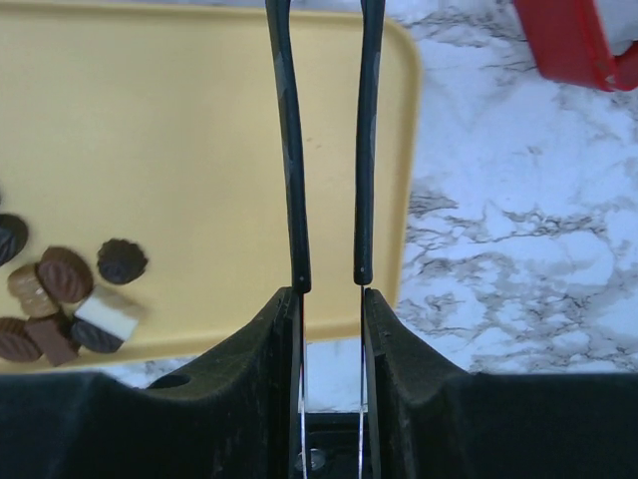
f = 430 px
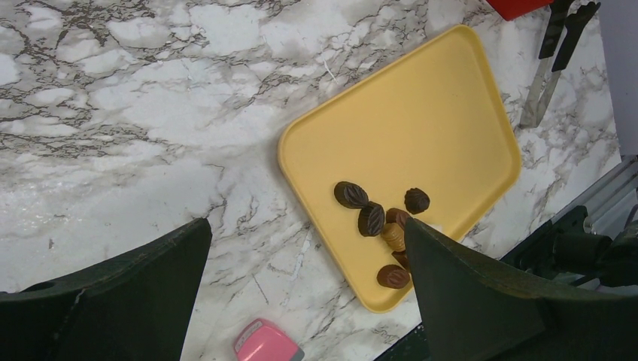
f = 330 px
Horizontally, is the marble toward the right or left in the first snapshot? right
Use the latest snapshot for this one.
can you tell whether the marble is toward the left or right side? left
